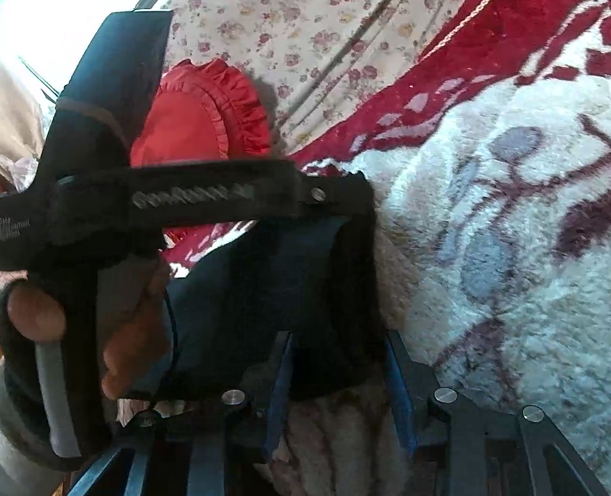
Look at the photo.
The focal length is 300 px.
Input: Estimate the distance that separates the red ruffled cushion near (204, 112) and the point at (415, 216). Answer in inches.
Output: 17.4
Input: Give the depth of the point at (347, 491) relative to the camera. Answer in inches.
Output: 3.7
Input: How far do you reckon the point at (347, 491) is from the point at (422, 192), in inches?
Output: 5.8
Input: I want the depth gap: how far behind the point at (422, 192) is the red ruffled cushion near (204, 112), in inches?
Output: 12.1
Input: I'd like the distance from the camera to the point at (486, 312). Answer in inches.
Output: 3.3
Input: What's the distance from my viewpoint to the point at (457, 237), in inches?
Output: 4.4
